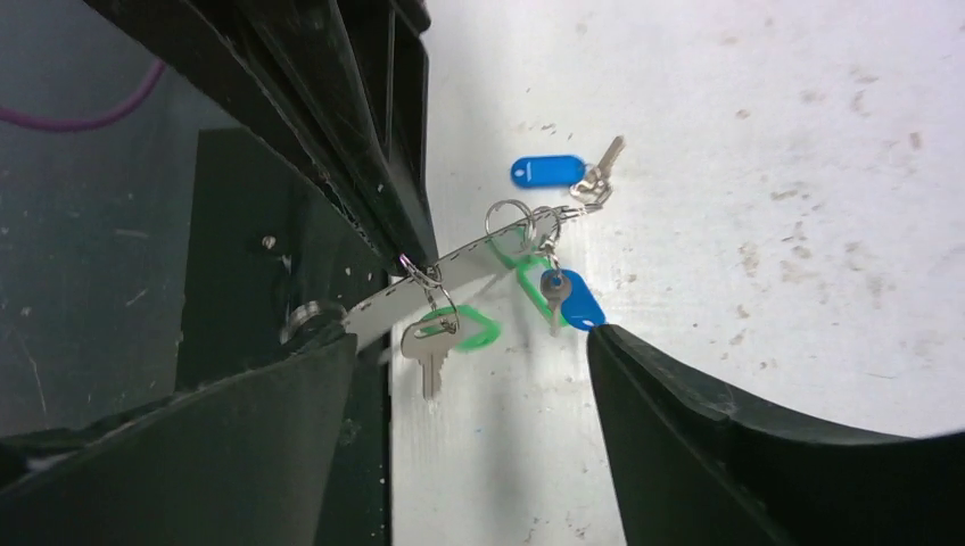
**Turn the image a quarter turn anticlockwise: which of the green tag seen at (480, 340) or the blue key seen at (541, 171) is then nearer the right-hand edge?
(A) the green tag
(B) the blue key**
A

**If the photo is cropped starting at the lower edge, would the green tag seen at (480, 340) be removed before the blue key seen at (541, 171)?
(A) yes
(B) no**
A

